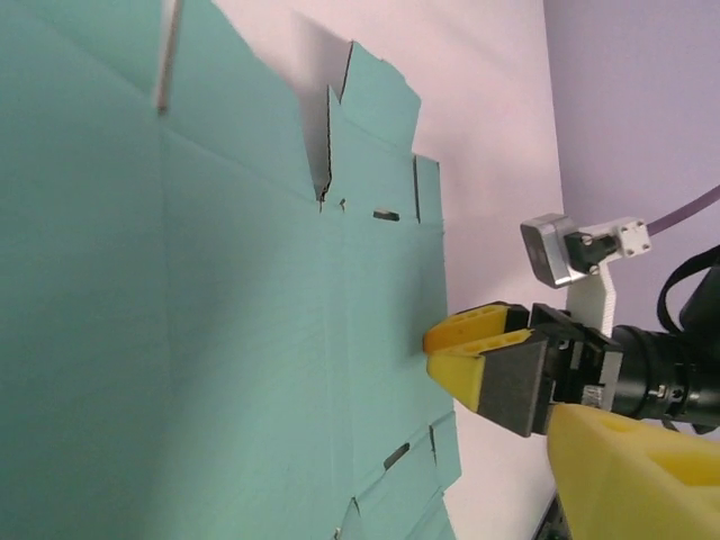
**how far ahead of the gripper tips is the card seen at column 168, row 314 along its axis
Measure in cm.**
7.2 cm

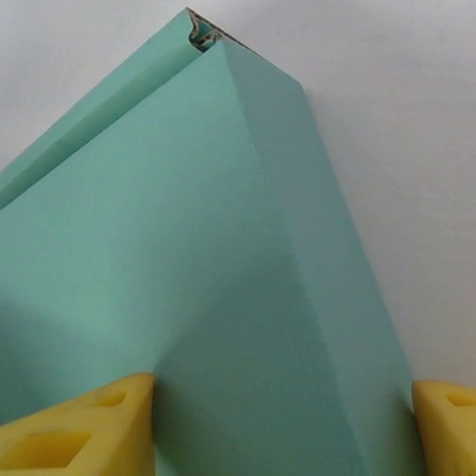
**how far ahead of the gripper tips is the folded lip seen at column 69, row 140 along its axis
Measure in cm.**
3.2 cm

